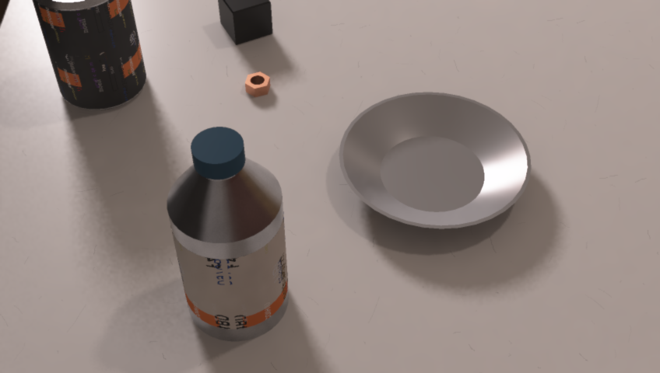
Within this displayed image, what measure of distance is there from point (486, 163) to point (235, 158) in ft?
0.864

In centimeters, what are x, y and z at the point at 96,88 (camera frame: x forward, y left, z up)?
(71.2, 19.0, 8.0)

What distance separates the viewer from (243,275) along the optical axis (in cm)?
52.9

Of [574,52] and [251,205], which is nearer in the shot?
[251,205]

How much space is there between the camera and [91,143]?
0.708 metres

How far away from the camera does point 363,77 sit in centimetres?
76.3

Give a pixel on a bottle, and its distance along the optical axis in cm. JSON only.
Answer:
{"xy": [229, 238], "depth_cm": 50.4}

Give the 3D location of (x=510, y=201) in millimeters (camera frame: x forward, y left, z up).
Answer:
(633, -131, -11)

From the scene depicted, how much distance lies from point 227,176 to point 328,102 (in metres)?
0.263

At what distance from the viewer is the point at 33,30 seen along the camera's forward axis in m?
0.809

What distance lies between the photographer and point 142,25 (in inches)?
32.05

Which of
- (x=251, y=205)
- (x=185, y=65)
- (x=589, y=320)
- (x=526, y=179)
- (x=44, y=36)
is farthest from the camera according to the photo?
(x=185, y=65)

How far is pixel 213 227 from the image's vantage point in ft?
1.647

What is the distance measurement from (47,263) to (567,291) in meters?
0.370

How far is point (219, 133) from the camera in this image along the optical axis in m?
0.500

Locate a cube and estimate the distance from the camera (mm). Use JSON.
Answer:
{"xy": [246, 19], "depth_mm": 777}

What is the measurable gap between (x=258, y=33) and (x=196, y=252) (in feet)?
1.088

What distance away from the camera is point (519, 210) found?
0.658 metres

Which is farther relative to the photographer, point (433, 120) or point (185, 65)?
point (185, 65)
